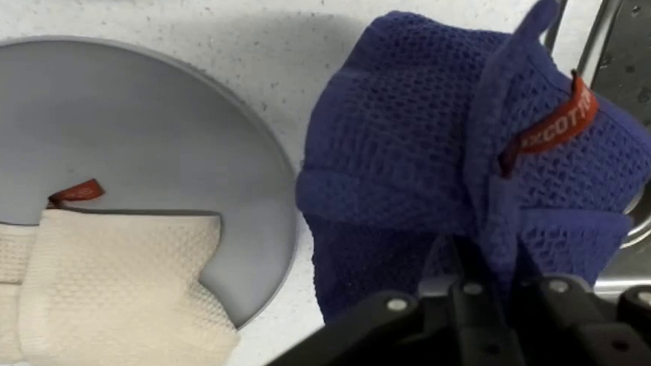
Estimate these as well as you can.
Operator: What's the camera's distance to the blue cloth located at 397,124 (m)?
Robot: 0.161 m
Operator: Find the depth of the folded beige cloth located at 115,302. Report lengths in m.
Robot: 0.383 m
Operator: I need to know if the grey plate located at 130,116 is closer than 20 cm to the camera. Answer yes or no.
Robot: no
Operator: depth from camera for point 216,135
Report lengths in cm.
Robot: 37.7 cm
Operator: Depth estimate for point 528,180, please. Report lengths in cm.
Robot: 14.9 cm
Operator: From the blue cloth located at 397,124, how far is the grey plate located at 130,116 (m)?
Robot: 0.255 m
